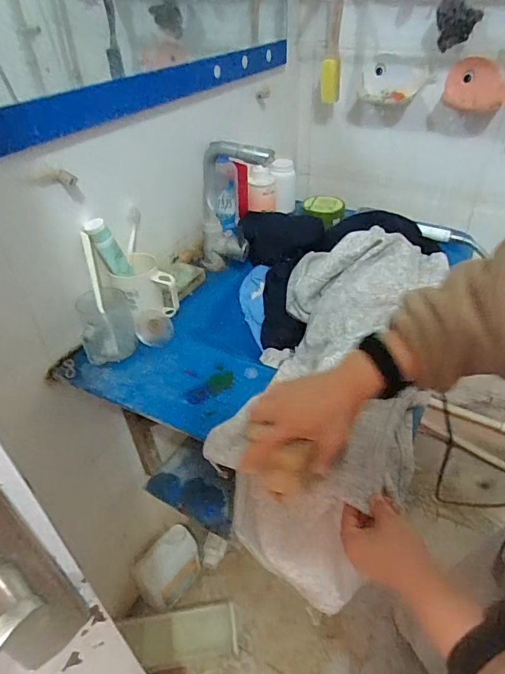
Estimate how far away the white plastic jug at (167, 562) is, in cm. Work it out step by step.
Edge pixels: (196, 540), (141, 598)
Real size: about 20.6 cm
Apparent size = sqrt((196 - 141)^2 + (598 - 540)^2) = 80 px
Focal length: about 440 px
Depth = focal length * real size / apparent size = 440 * 20.6 / 80 = 113.3 cm
